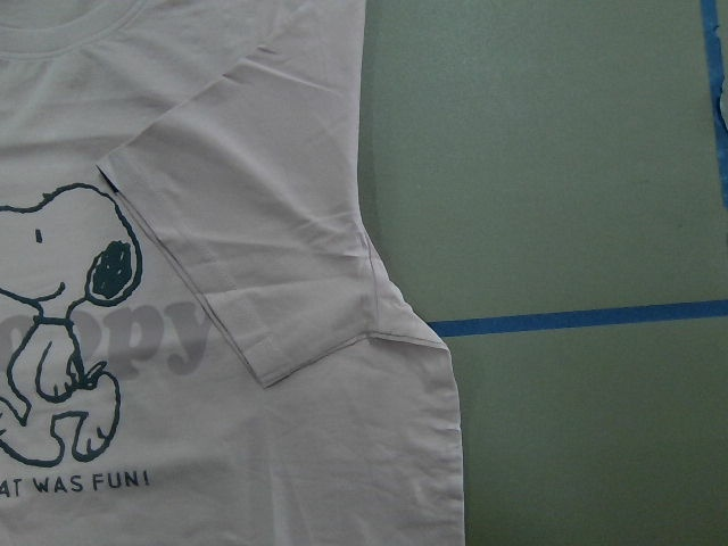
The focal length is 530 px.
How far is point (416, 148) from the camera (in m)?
0.331
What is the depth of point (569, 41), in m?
0.334
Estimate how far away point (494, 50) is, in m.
0.334
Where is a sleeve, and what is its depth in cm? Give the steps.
Position in the image: (239, 182)
Opposite edges: (228, 72), (295, 369)
Apparent size = √((295 − 228)² + (369 − 72)²) = 304 px
True size ≈ 19.2 cm
Distance from the camera = focal length × true size ÷ apparent size = 530 × 19.2 ÷ 304 = 33.5 cm
